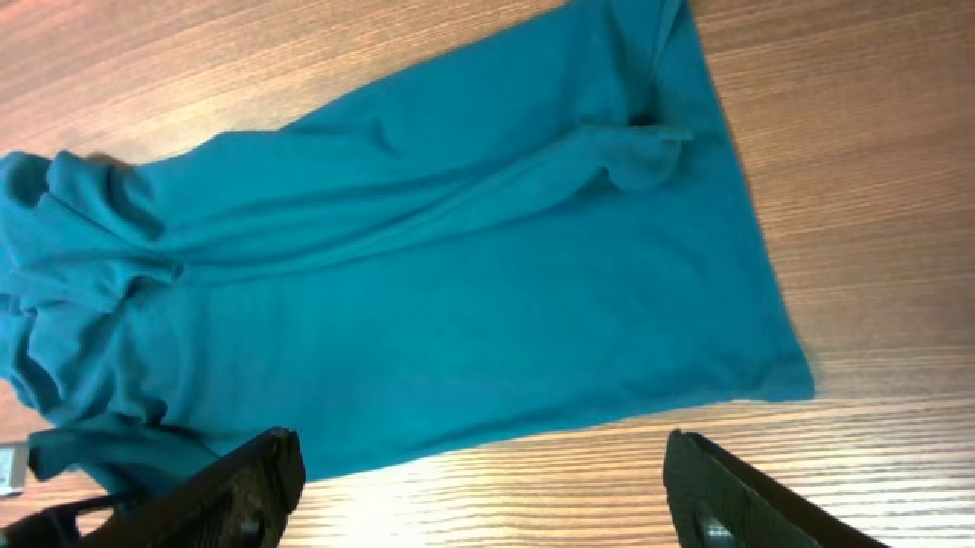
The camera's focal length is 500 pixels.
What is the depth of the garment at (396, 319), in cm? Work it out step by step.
Physical size: about 31.1 cm
Opposite edges: (358, 89), (419, 456)
Apparent size = sqrt((419 - 358)^2 + (456 - 89)^2) = 372 px
Depth = focal length * physical size / apparent size = 500 * 31.1 / 372 = 41.8 cm
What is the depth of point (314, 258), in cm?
42.2
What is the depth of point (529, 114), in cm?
37.4
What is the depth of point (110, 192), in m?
0.446
